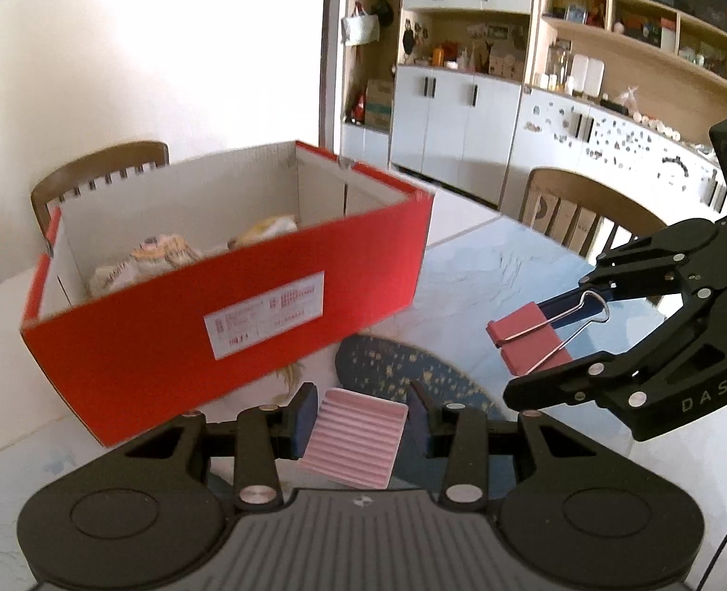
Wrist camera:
What is the distance between the camera and pixel (614, 359)? No need to be exact. The z-distance from the camera to pixel (614, 359) is 12 centimetres.
Give an estimate of the distance between pixel (522, 404) and pixel (620, 441). No need to be exact. Pixel (522, 404) and pixel (620, 441) sit about 15 centimetres from each other.
What depth does the camera see the red cardboard box at (225, 332) at? No need to be exact. The estimated depth of the red cardboard box at (225, 332) from the camera is 19 centimetres.
